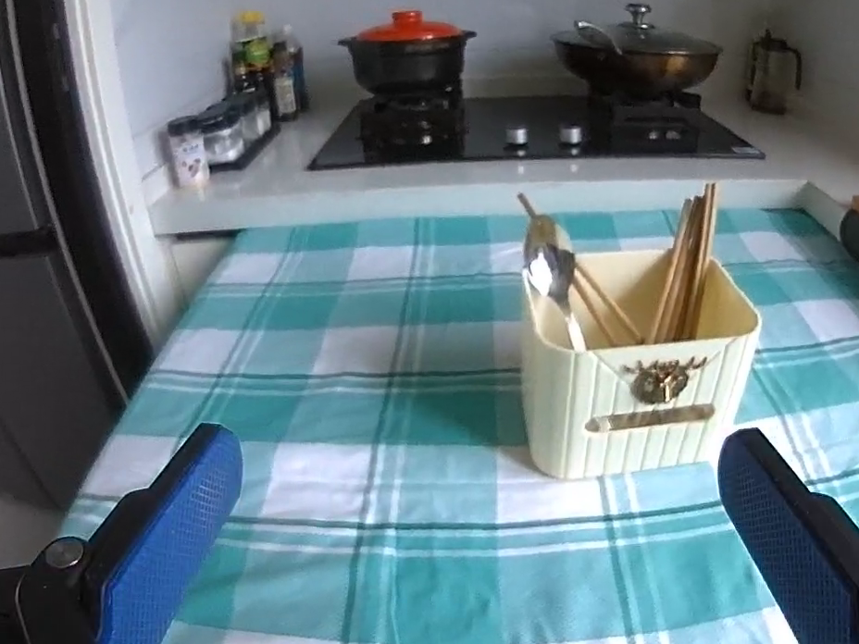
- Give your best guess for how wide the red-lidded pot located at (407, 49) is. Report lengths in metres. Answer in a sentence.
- To fit around the red-lidded pot located at (407, 49), the fingers should spread 0.20 metres.
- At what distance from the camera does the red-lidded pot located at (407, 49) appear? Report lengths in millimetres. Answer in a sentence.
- The distance between the lens and the red-lidded pot located at (407, 49) is 915 millimetres.
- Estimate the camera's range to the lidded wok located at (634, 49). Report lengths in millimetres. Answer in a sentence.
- The lidded wok located at (634, 49) has a depth from the camera of 864 millimetres.
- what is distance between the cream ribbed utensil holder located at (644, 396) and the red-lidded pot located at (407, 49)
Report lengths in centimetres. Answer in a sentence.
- The straight-line distance between the cream ribbed utensil holder located at (644, 396) and the red-lidded pot located at (407, 49) is 75 centimetres.
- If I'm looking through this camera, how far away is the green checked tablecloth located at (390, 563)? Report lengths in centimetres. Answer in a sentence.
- The green checked tablecloth located at (390, 563) sits 35 centimetres from the camera.
